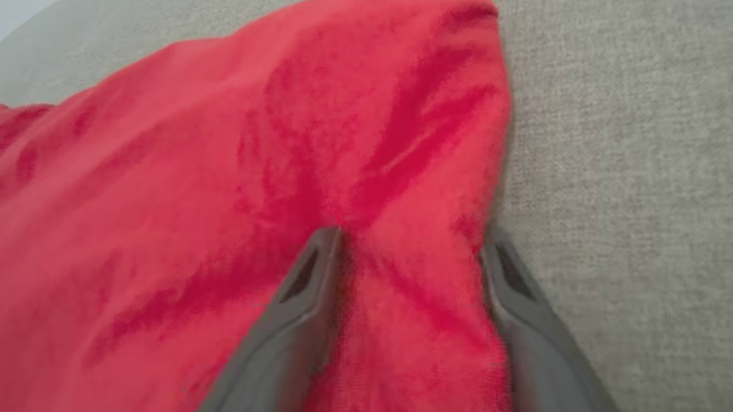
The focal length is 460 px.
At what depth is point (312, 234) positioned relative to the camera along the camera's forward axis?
10.6 cm

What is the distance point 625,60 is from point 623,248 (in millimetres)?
48

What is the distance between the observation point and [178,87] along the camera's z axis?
14.0 centimetres

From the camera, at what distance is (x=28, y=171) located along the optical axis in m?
0.15

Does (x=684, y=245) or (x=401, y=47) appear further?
(x=401, y=47)

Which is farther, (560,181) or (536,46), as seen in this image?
(536,46)

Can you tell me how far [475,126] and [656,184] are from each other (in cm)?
4.1

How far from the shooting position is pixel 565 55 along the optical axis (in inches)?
4.31

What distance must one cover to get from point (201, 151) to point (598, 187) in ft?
0.31

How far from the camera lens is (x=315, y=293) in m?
0.09

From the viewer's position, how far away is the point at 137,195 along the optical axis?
121 millimetres

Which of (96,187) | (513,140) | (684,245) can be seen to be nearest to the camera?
(684,245)

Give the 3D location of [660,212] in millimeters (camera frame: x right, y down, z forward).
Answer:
(55, 1, 79)

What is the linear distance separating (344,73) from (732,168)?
0.279 feet

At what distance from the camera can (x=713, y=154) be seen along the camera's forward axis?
0.261ft

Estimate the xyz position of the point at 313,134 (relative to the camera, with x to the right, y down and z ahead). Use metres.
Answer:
(-0.012, -0.017, 0.112)

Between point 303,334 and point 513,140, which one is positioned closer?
point 303,334

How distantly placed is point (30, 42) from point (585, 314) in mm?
440

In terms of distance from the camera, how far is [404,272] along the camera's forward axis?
3.72 inches

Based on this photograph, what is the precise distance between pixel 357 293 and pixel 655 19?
9.5cm

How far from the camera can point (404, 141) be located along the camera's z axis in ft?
0.35

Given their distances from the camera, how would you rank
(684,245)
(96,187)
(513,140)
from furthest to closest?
(96,187)
(513,140)
(684,245)

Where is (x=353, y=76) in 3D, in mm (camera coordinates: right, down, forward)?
(-3, -31, 112)
